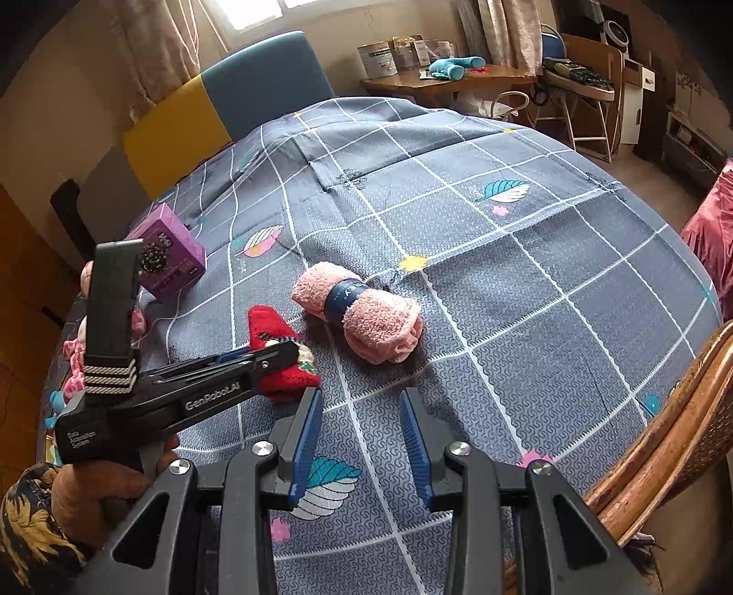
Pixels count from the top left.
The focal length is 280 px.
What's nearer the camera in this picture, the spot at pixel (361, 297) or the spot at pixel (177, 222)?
Closer: the spot at pixel (361, 297)
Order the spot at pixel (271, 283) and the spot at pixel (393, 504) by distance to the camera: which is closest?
The spot at pixel (393, 504), by the look of it.
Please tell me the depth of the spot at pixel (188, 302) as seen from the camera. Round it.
It's about 0.35 m away.
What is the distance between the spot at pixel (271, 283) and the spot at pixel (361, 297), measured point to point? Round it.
It comes to 0.15 m.
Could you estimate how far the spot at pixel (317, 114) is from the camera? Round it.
I'd estimate 0.55 m.
